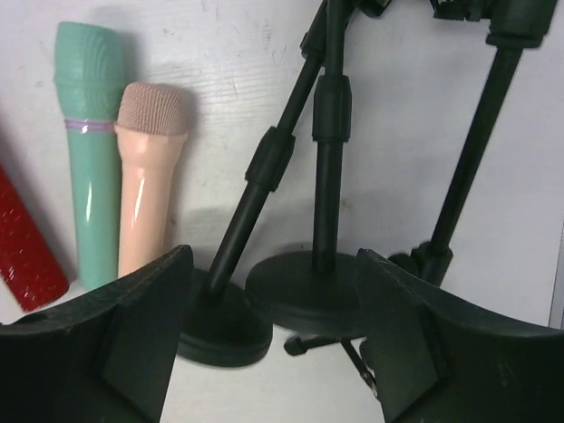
[request] Depth of the point at (442,12) minus depth of the point at (54,411) (millimetres)?
[reply] Depth-wise, the point at (442,12) exceeds the point at (54,411) by 141 mm.
[request] Which has the lower depth value, the point at (461,62) or the point at (92,295)?
[reply] Between the point at (461,62) and the point at (92,295), the one more in the foreground is the point at (92,295).
[request] What depth would a depth sensor at the camera report for the point at (364,173) (millimetres)?
[reply] The distance from the camera to the point at (364,173) is 286 mm.
[request] distance from the point at (442,12) to the point at (364,173) (millimetres)?
[reply] The Euclidean distance from the point at (442,12) to the point at (364,173) measures 121 mm.
[request] Given the point at (455,187) and the point at (94,332), return the one farther from the camera.
[reply] Between the point at (455,187) and the point at (94,332), the more distant from the lens is the point at (455,187).
